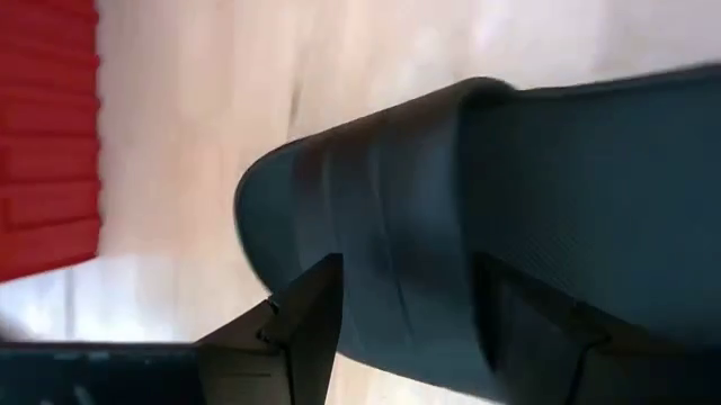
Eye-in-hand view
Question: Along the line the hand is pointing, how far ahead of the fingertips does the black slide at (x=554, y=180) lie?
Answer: 0.030 m

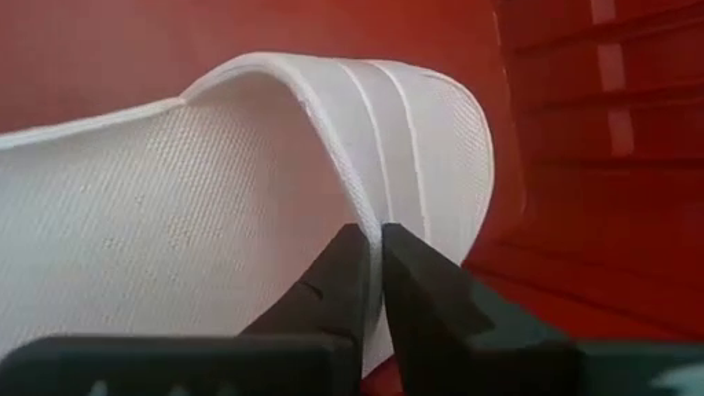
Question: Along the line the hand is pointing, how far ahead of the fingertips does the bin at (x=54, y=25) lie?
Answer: 0.074 m

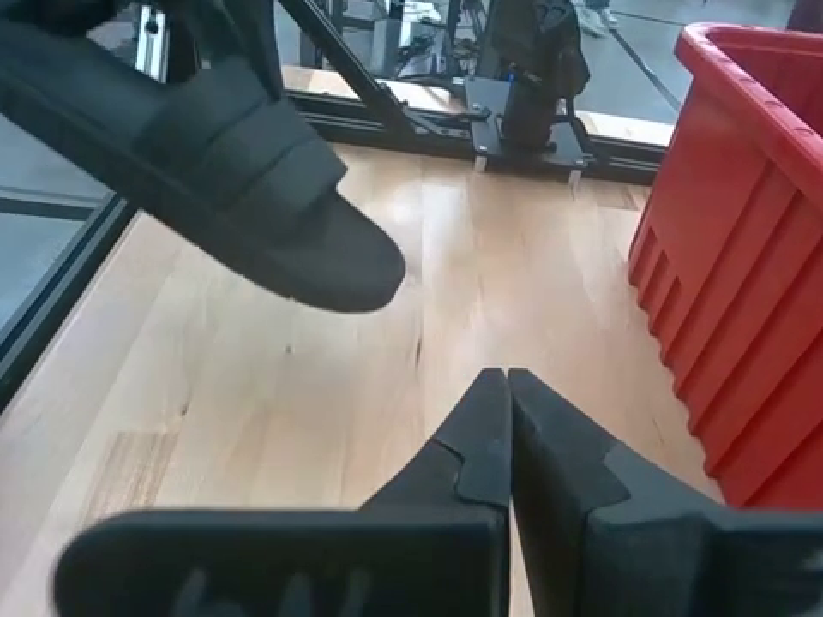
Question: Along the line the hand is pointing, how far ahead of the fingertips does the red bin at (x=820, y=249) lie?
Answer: 0.162 m

